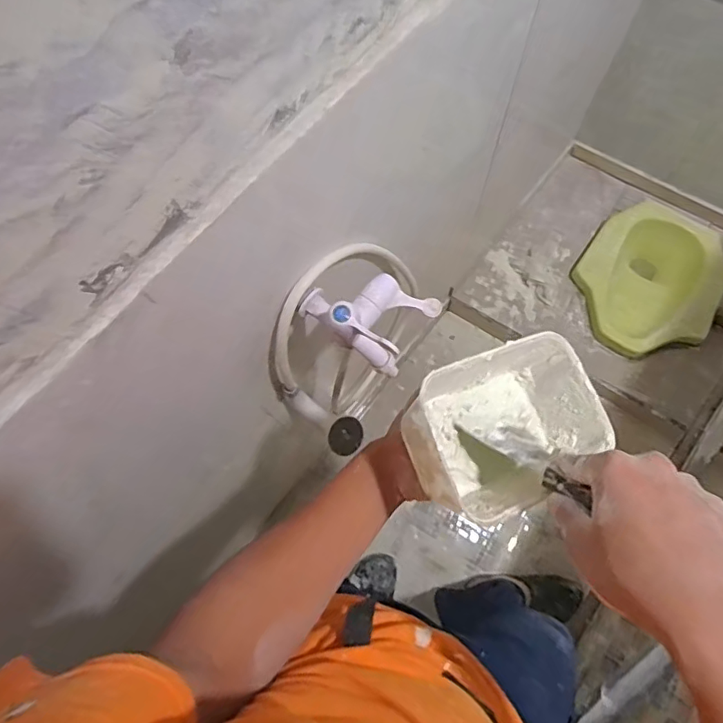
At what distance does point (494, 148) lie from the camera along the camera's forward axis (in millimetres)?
908

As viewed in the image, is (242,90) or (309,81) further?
(309,81)

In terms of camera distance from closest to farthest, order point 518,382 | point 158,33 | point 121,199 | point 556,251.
point 158,33, point 121,199, point 518,382, point 556,251

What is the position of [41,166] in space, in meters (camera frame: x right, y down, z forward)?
(-0.168, -0.104, 0.276)

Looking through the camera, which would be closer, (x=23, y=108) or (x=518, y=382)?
(x=23, y=108)

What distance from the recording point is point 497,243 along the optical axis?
1.476 meters

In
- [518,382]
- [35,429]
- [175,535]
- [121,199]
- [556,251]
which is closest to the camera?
[121,199]

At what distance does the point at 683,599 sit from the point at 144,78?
0.405 m

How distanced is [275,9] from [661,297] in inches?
59.79

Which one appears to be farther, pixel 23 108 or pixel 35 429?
pixel 35 429

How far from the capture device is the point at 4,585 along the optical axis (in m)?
0.535

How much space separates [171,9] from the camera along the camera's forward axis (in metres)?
0.276

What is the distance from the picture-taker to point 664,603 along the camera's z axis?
289 mm

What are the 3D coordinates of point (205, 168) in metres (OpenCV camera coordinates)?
(-0.112, -0.141, 0.377)

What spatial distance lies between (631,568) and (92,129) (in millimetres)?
384

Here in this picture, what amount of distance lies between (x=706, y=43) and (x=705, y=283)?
1.853 feet

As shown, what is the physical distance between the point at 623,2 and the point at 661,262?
0.710m

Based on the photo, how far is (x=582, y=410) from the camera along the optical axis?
1.552ft

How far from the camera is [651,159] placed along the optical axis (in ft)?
4.734

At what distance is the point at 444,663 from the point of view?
1.652 feet

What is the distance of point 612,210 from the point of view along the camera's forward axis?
1486 millimetres

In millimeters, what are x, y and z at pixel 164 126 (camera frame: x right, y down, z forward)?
(-123, -148, 326)

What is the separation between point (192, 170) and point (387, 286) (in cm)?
28.9
